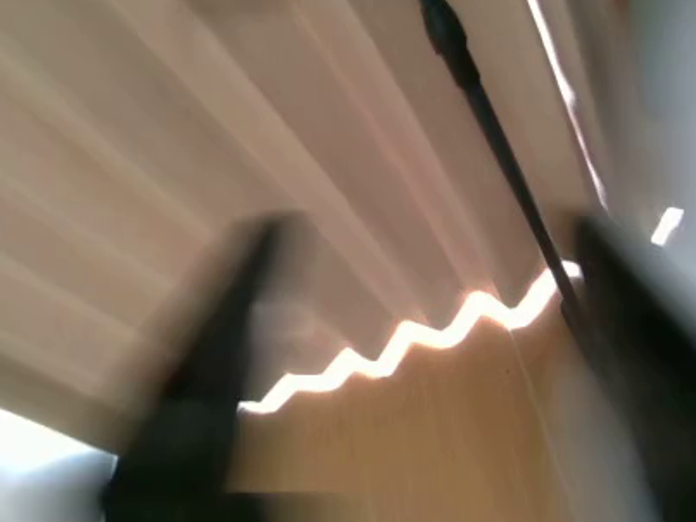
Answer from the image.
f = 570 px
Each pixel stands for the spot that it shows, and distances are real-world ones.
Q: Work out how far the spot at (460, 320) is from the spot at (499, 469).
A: Roughly 0.358m.
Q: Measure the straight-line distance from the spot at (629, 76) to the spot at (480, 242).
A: Roughly 0.421m.
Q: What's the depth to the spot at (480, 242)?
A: Roughly 1.153m.
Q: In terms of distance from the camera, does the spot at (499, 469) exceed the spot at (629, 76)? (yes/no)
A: Yes.
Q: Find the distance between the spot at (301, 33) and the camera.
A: Roughly 0.784m.
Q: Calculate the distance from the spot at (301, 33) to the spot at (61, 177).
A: Roughly 0.442m.
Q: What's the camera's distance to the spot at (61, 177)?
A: Roughly 0.903m.
